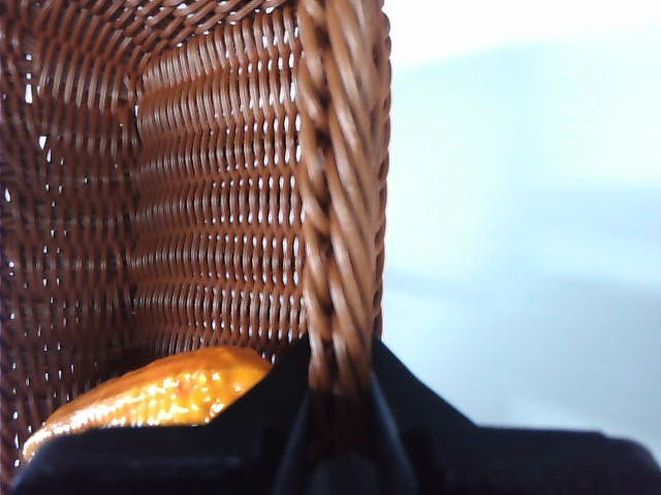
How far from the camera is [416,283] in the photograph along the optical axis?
286 mm

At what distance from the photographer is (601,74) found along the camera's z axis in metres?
0.269

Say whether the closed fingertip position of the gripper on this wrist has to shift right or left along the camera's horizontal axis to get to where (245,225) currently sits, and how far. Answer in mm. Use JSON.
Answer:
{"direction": "left", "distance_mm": 39}

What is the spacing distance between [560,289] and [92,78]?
10.22 inches

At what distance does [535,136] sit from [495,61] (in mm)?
64

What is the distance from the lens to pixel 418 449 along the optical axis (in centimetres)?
6.8

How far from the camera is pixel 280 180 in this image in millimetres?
185

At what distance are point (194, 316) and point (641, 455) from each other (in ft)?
0.617

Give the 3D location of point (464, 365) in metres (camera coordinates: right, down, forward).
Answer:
(0.070, 0.067, 0.260)

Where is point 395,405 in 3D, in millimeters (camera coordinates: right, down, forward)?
(10, 30, 86)

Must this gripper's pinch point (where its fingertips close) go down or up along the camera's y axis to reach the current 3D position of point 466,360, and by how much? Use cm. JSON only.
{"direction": "down", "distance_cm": 3.8}

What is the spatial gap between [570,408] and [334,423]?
179 millimetres

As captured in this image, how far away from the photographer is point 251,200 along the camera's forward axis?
193mm

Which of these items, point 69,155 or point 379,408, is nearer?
point 379,408

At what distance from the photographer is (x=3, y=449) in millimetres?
211

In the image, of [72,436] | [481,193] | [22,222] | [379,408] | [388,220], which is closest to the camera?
[72,436]

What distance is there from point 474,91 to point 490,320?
0.150 m

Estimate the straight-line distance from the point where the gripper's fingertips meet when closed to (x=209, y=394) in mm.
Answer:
56

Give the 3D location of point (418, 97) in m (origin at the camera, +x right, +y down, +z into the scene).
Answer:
(0.056, -0.104, 0.325)

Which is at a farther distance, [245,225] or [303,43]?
[245,225]

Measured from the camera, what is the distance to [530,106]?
0.284 meters

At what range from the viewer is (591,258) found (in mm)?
244

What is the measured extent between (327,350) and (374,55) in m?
0.063

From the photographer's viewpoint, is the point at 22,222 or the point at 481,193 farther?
the point at 481,193

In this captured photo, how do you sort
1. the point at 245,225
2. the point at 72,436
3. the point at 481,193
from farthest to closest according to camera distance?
the point at 481,193 > the point at 245,225 > the point at 72,436

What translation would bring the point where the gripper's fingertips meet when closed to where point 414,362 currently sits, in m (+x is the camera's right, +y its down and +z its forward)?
(0.045, 0.043, 0.141)

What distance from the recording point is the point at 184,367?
16.9cm
